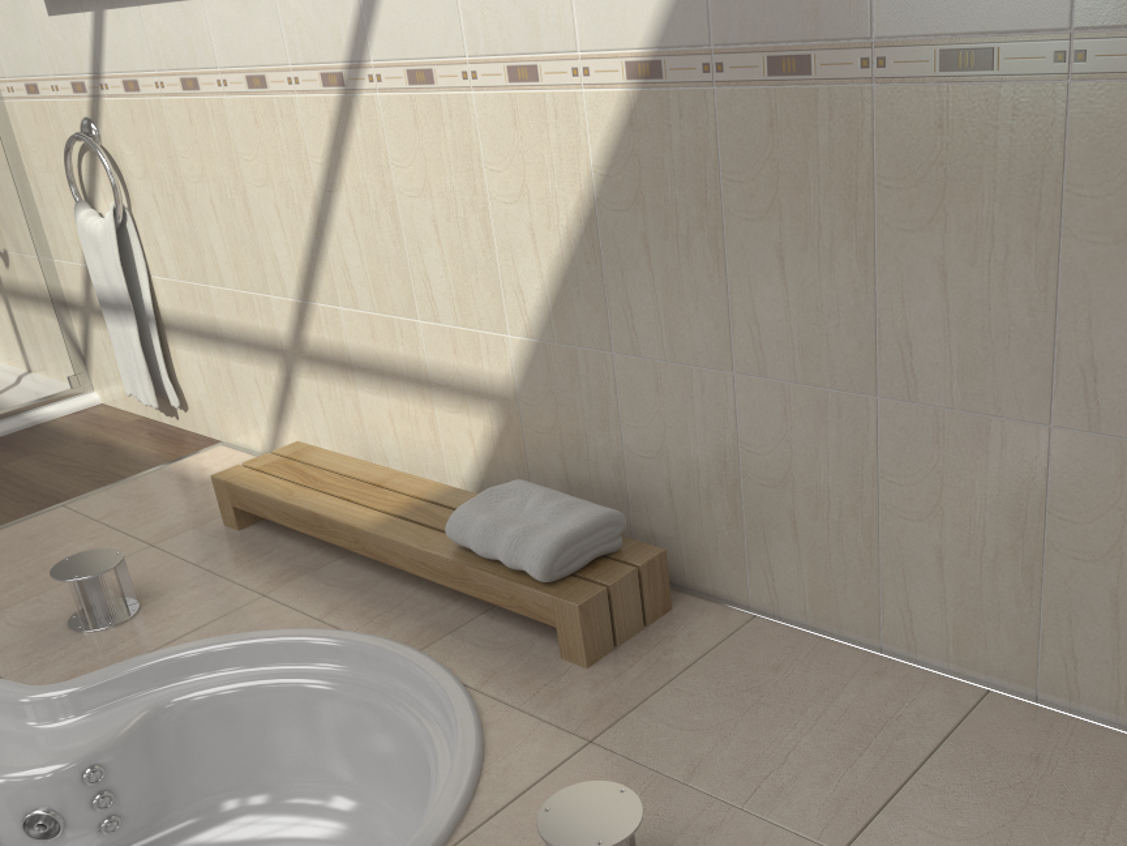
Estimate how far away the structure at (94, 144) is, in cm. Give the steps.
Edge pixels: (80, 124), (120, 223)
Physical size ≈ 31.4 cm
Size in the image = √((120 - 80)² + (223 - 124)²) = 107 px
Focal length ≈ 1160 px
Depth = focal length · physical size / size in the image = 1160 · 31.4 / 107 = 340.4 cm
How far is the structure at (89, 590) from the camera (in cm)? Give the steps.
Edge pixels: (80, 552), (114, 626)
Physical size ≈ 17.9 cm
Size in the image = √((114 - 80)² + (626 - 552)²) = 81 px
Depth = focal length · physical size / size in the image = 1160 · 17.9 / 81 = 256.3 cm
